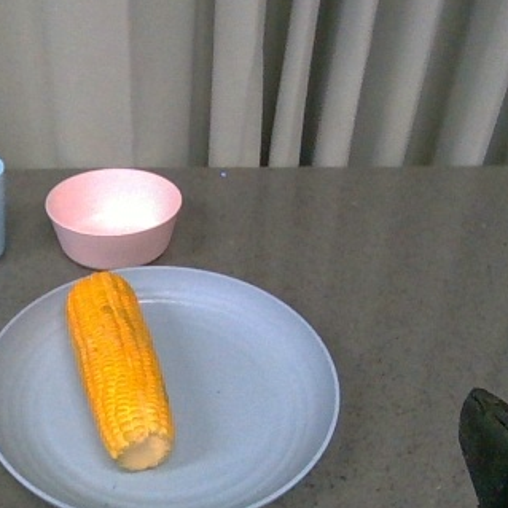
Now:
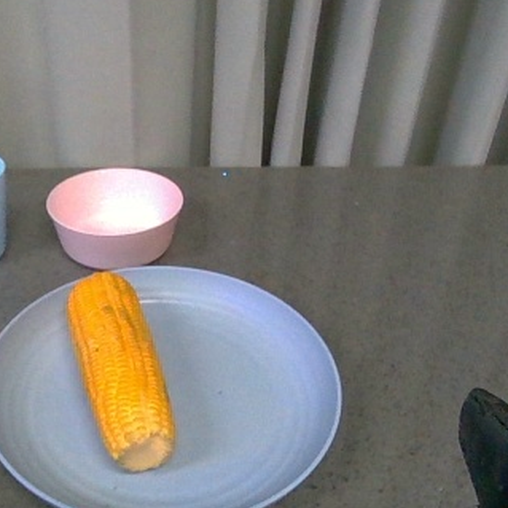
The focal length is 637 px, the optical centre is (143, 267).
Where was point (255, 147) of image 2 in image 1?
[254, 147]
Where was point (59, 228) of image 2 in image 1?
[58, 228]
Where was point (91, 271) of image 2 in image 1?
[90, 271]
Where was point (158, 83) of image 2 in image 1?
[157, 84]
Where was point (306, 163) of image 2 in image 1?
[304, 163]
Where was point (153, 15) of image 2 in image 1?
[152, 16]
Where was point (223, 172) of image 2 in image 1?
[222, 173]
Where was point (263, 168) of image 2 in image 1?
[261, 168]
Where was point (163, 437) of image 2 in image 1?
[161, 436]
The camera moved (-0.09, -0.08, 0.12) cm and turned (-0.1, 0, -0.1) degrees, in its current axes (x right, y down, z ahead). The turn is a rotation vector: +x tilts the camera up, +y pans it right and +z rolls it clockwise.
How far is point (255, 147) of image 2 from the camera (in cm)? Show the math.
In image 1: (254, 147)
Lens distortion: small
Corrected for the turn = (254, 147) rotated by (0.1, 0, 0.1) degrees = (254, 146)
Shift in x = 254 - 255 = -1 px, too small to triangulate
Depth ~ 69.4 cm
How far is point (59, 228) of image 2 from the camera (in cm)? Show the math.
In image 1: (58, 228)
Lens distortion: small
Corrected for the turn = (58, 228) rotated by (0.1, 0, 0.1) degrees = (58, 227)
Shift in x = 58 - 59 = -1 px, too small to triangulate
Depth ~ 53.3 cm
